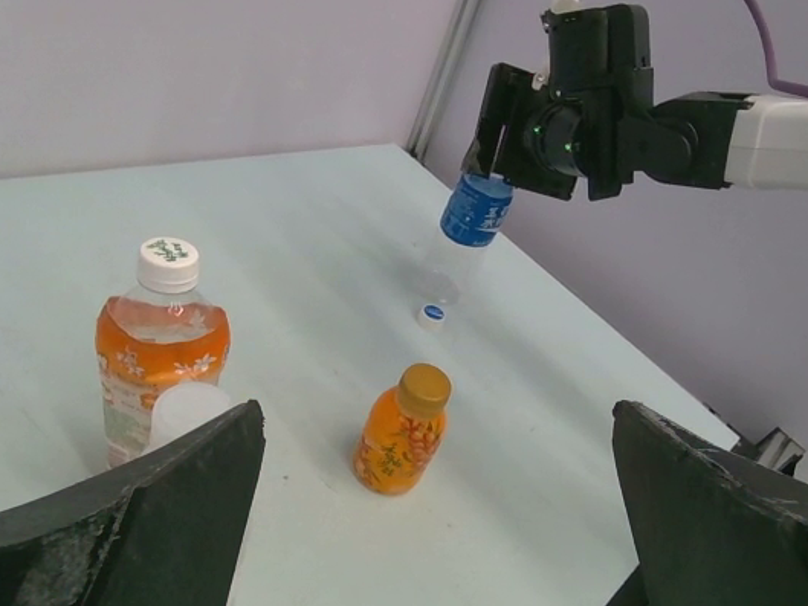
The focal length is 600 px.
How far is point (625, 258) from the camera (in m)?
0.872
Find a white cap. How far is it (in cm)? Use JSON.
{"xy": [168, 264], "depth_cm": 30.4}
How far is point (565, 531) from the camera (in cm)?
55.6
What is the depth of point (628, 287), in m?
0.882
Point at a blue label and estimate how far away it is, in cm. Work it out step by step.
Position in the image: (474, 215)
Edge pixels: (447, 204), (499, 226)
Span in pixels = sqrt((499 - 447)^2 + (226 - 204)^2) = 56 px
Actual span: about 5.9 cm
Distance = focal length * actual span / span in pixels = 600 * 5.9 / 56 = 63.2 cm
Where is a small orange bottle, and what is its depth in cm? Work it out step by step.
Position in the image: (405, 422)
Edge pixels: (372, 412), (437, 445)
Span in pixels = sqrt((437 - 372)^2 + (445 - 412)^2) = 73 px
Actual span: about 5.8 cm
Distance = focal length * actual span / span in pixels = 600 * 5.8 / 73 = 47.7 cm
